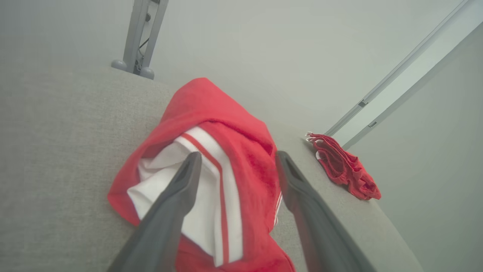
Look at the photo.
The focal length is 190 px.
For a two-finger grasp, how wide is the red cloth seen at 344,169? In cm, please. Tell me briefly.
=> Around 6.6 cm across.
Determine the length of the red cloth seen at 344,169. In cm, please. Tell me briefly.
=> 18.2 cm.
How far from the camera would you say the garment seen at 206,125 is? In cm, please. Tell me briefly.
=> Roughly 12.3 cm.
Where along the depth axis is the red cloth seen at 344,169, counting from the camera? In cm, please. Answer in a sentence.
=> Its depth is about 36.6 cm.
